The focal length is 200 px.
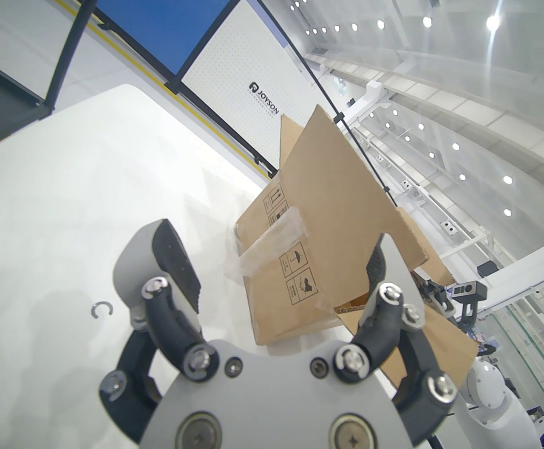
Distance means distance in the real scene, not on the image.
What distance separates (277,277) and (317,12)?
10382mm

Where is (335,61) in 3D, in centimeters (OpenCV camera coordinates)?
(233.4, -648.9, 781.3)

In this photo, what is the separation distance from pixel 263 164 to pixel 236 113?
2.230 ft

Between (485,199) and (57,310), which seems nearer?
(57,310)

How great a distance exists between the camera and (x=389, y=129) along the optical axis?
8.033 meters

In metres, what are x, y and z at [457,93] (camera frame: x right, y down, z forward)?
(5.093, -3.689, 5.250)

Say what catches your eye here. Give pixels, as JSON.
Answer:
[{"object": "small split ring", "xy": [101, 308]}]

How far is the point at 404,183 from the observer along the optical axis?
287.95 inches

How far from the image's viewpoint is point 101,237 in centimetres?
22.7

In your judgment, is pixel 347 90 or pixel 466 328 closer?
pixel 466 328

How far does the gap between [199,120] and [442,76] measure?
7226mm

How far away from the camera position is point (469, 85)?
4.771 m

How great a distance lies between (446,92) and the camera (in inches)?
219.16

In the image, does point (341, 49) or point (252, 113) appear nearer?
point (252, 113)

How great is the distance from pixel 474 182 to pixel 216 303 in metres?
8.775

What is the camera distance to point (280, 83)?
204.2 cm

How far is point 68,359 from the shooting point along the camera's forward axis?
0.499ft

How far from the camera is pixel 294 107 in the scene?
2.208 m
